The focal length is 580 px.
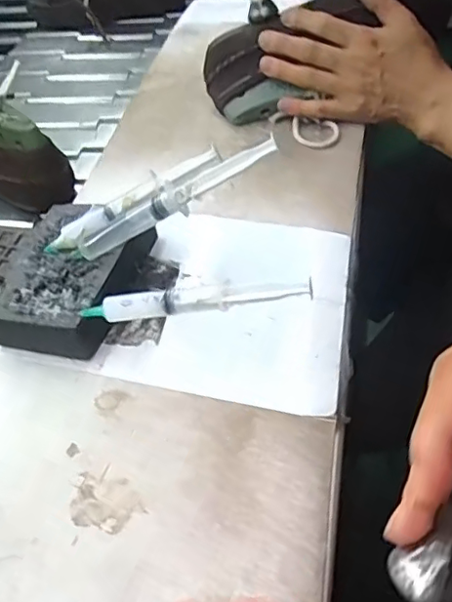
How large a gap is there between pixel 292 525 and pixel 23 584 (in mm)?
144

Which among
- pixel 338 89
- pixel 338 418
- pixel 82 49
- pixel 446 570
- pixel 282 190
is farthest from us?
pixel 82 49

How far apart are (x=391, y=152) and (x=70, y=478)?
1.867ft

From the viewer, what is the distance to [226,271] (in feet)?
1.483

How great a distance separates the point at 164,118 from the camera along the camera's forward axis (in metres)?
0.622

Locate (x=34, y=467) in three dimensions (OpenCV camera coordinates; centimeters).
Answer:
(-11.5, 10.0, 34.6)

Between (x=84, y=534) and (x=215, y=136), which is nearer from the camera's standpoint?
(x=84, y=534)

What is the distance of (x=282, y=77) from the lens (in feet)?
1.885

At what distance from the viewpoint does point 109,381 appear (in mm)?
384

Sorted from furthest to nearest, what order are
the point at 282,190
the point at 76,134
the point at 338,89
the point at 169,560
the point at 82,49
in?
the point at 82,49, the point at 76,134, the point at 338,89, the point at 282,190, the point at 169,560

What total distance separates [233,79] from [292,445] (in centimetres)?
40.0

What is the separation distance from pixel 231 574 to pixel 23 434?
0.158 metres

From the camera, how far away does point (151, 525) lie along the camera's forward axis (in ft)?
1.034

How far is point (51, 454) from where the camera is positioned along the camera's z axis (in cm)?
35.1

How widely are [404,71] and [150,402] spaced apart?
0.393 metres

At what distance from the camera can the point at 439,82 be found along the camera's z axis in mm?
548

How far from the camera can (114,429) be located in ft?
1.180

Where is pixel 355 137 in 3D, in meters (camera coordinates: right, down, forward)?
(0.125, -0.158, 0.568)

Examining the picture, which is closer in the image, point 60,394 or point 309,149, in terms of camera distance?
point 60,394

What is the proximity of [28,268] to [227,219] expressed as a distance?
167mm

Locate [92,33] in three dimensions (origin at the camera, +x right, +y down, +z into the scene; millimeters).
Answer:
(-210, -420, 934)

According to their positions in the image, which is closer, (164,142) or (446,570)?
(446,570)

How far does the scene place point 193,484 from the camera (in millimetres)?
329
